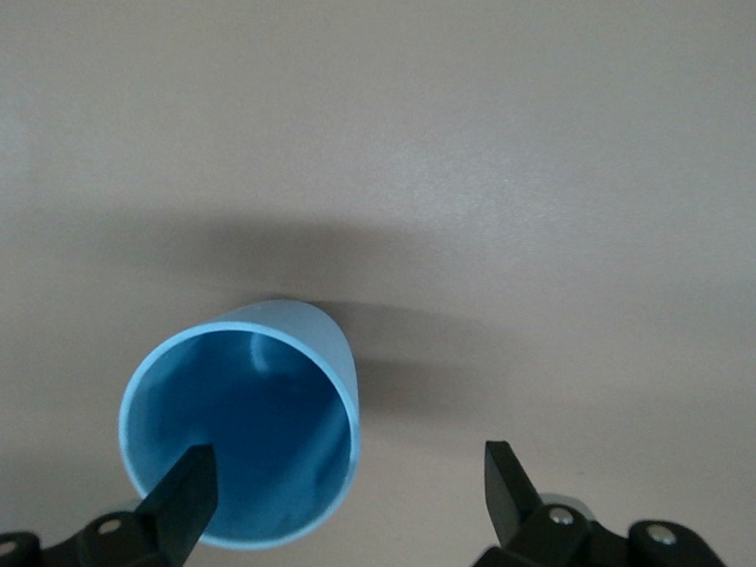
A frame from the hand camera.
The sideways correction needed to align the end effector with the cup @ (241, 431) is 5.2 cm left.
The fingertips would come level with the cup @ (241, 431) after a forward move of 4.1 cm.
